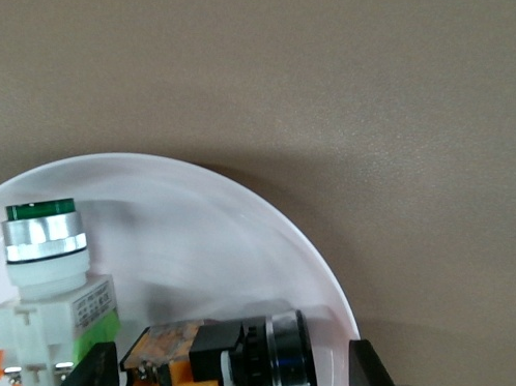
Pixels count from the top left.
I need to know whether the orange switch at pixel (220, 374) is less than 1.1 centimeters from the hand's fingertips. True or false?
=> false
